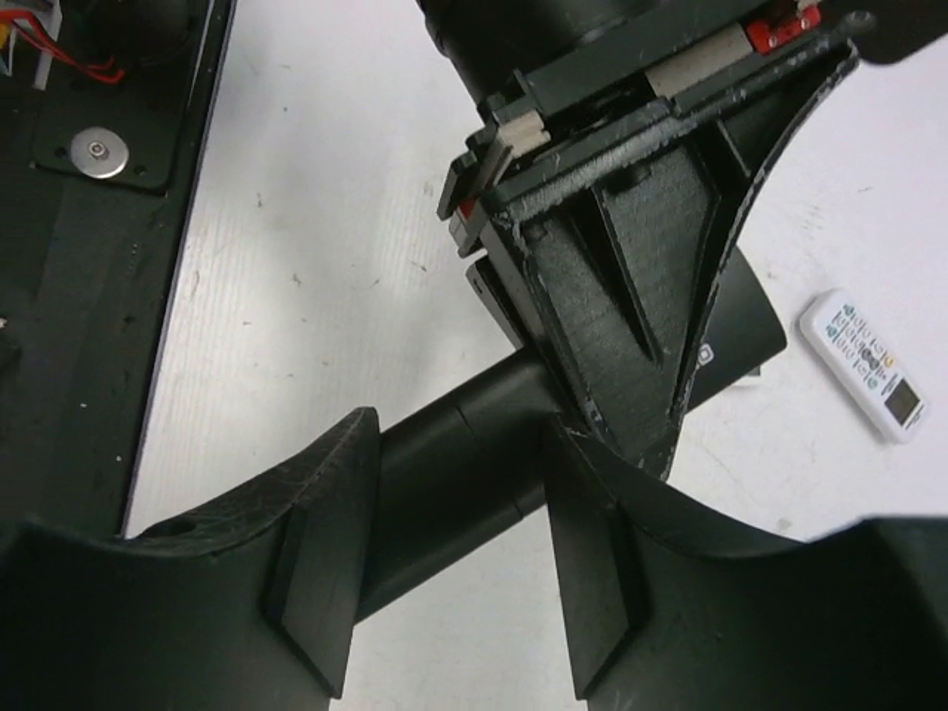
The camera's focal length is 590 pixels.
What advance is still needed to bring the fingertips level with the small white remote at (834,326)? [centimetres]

About 22.0 centimetres.

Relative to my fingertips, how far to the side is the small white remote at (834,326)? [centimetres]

28.2 centimetres right.

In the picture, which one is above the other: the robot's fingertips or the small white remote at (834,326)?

The small white remote at (834,326).

